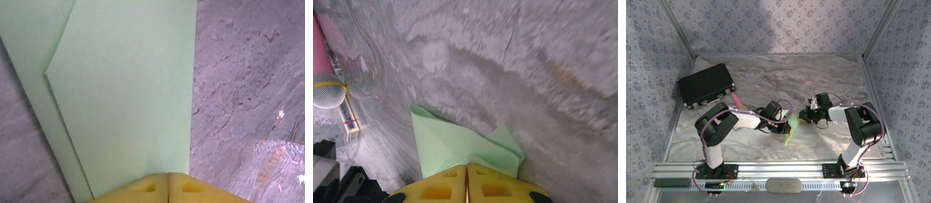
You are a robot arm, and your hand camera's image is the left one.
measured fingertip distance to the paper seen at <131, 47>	4.6 centimetres
